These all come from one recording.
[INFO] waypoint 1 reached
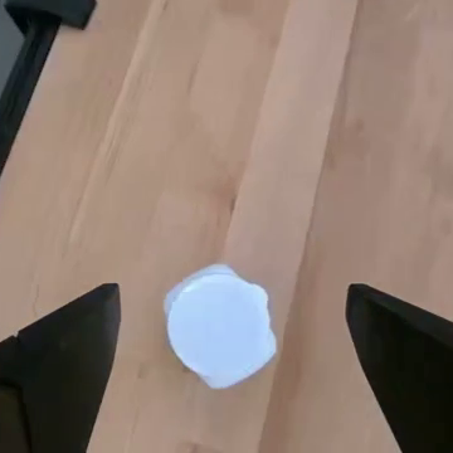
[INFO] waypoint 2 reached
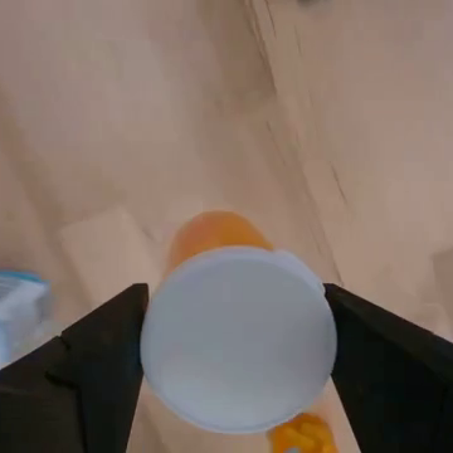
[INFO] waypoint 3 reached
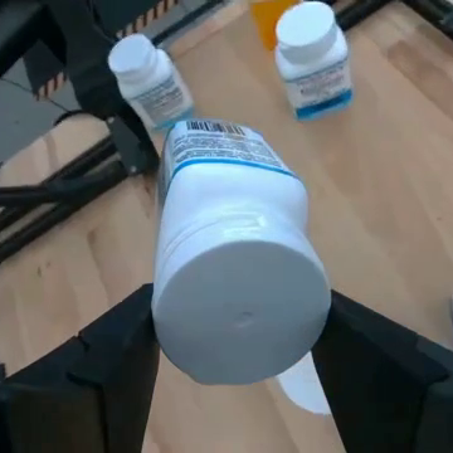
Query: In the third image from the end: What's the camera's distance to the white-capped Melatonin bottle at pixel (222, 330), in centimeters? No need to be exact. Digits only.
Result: 15
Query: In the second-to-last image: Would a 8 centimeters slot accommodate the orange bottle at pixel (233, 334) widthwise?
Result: Yes
